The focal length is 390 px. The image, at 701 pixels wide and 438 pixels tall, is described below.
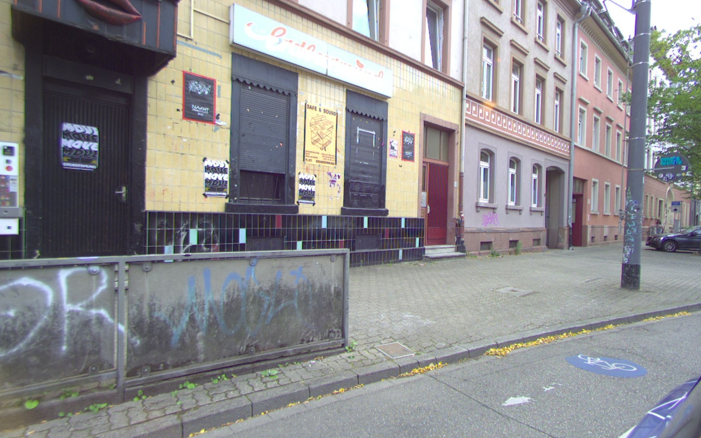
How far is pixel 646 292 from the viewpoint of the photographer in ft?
25.5

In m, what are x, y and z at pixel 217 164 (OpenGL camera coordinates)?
(-2.29, 0.90, -6.63)

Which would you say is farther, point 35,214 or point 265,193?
point 265,193

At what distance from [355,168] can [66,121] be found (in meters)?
5.42

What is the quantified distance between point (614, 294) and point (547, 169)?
10.4 metres

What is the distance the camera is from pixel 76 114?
212 inches

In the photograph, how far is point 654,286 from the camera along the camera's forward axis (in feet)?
28.0

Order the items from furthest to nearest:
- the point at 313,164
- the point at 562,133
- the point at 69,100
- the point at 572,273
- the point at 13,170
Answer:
the point at 562,133
the point at 572,273
the point at 313,164
the point at 69,100
the point at 13,170

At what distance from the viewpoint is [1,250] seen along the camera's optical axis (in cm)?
466

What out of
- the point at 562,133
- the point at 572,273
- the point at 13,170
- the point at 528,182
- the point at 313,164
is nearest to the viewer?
the point at 13,170

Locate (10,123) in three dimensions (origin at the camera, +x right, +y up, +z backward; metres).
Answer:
(-4.21, 1.14, -4.79)

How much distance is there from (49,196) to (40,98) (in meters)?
1.23

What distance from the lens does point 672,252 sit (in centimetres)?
1862

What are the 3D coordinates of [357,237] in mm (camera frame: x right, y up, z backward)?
(164, -398, -8926)

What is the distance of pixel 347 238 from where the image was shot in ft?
28.2

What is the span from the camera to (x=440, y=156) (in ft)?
38.3

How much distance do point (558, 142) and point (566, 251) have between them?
4.71 meters

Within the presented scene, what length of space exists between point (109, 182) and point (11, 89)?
1.52 m

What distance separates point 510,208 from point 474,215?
256cm

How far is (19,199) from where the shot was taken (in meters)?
4.82

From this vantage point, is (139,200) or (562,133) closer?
(139,200)

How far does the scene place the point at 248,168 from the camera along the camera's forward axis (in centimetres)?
703

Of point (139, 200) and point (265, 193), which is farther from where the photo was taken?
point (265, 193)
